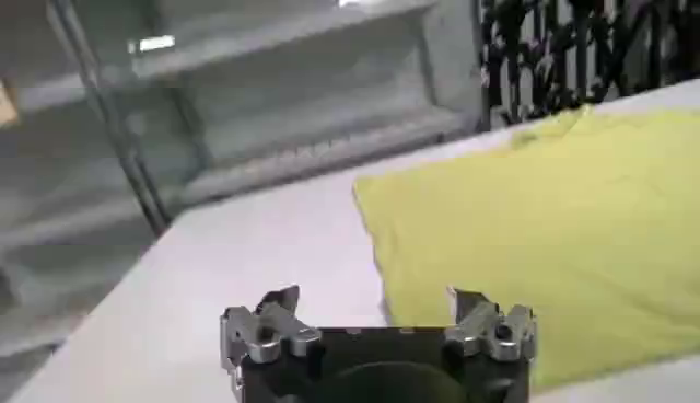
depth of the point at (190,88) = 1.317 m
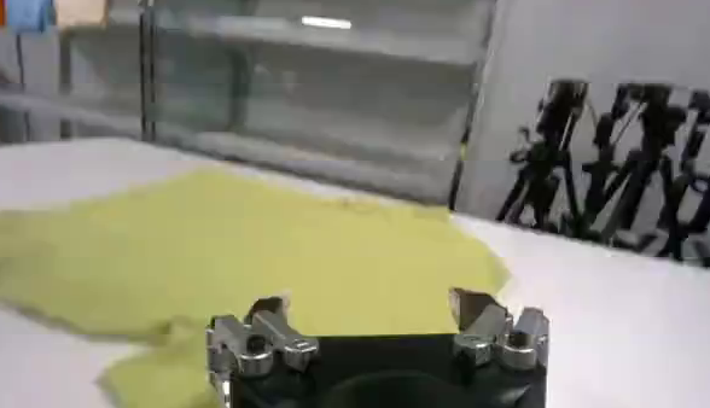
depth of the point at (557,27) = 1.374 m
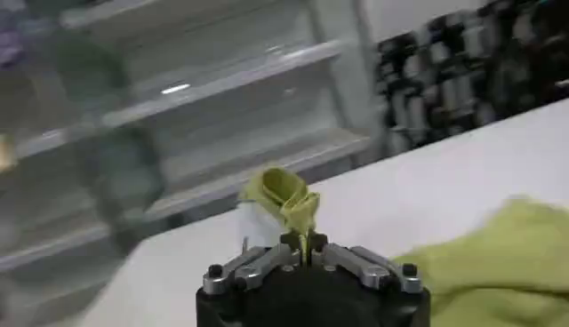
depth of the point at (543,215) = 0.364 m
